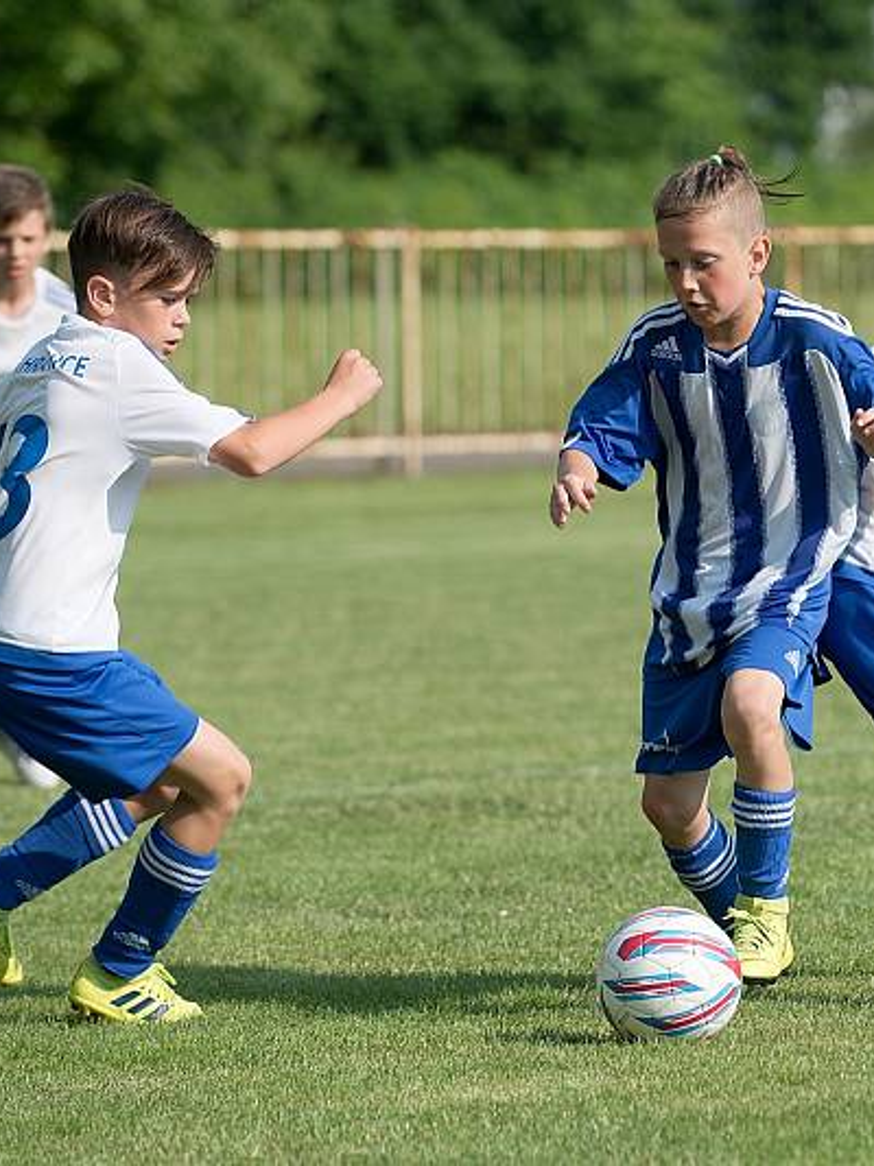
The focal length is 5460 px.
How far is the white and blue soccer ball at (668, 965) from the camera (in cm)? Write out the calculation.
Opposite edges: (594, 974), (742, 974)
Physical span ≈ 28.8 cm
Span in pixels = 742 − 594 = 148 px
Distance = focal length × physical span / span in pixels = 5460 × 28.8 / 148 = 1062.5 cm
